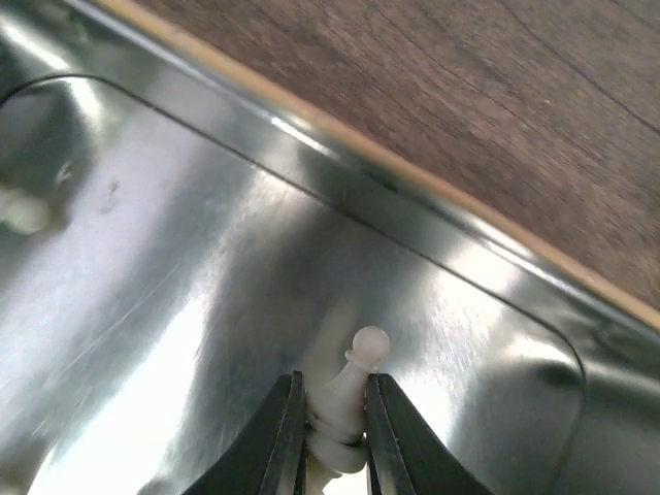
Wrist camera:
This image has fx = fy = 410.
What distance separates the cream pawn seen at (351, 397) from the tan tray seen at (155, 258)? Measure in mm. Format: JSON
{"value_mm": 64}
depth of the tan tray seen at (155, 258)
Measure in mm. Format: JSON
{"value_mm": 107}
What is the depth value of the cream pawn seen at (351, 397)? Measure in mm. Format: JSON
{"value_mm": 79}
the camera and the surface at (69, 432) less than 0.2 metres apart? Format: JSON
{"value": true}
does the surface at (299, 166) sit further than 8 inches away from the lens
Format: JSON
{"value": false}
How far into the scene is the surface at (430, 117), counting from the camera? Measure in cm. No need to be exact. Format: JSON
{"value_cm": 12}
